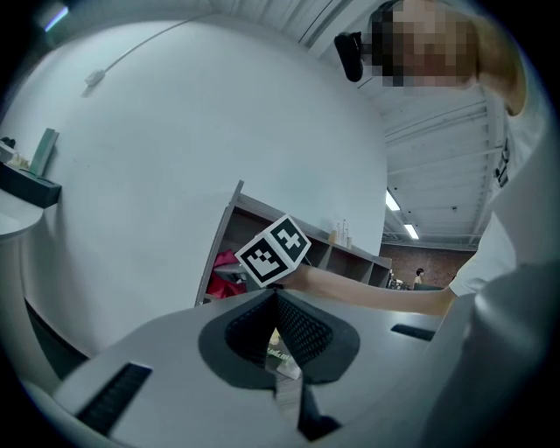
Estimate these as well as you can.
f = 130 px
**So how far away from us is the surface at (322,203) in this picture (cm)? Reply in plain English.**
I'd estimate 55.6 cm.

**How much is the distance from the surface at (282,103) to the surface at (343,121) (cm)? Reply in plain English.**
45.0 cm or so.

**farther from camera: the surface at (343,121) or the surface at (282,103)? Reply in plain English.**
The surface at (343,121) is more distant.

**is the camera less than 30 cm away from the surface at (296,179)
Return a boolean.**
False

